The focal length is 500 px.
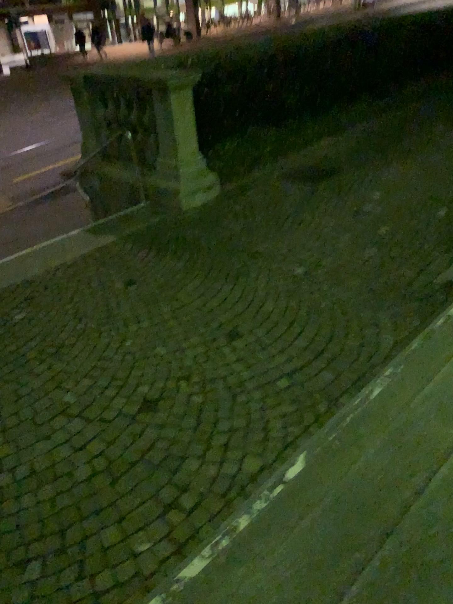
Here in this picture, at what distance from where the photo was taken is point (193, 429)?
9.27 feet

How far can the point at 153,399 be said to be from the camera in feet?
10.1

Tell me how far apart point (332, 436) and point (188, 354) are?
1254 mm

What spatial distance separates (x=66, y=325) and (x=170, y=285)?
3.06ft

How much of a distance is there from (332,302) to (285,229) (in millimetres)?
1174

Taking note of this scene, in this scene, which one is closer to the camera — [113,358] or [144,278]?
[113,358]

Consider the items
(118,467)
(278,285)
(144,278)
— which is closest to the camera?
(118,467)

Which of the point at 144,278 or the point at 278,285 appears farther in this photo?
the point at 144,278

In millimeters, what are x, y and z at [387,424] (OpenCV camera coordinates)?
(782, 626, 2414)

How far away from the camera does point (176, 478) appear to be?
2.53m

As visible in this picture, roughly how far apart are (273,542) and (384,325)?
74.2 inches

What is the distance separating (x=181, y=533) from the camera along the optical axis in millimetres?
2221

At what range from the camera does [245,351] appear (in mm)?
3365

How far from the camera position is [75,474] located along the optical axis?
104 inches

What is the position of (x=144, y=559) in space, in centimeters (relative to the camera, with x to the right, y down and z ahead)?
(-35, 113, 213)

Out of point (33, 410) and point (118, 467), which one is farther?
point (33, 410)

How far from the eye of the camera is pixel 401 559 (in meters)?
1.64

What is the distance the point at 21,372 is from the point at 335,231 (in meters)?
2.90

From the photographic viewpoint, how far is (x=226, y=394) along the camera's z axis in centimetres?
303

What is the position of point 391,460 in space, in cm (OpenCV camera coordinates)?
(71, 71, 214)

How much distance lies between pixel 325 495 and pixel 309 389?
93 cm

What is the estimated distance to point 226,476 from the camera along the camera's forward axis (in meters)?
2.49

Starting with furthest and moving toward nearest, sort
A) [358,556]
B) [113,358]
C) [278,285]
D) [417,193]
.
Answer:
1. [417,193]
2. [278,285]
3. [113,358]
4. [358,556]
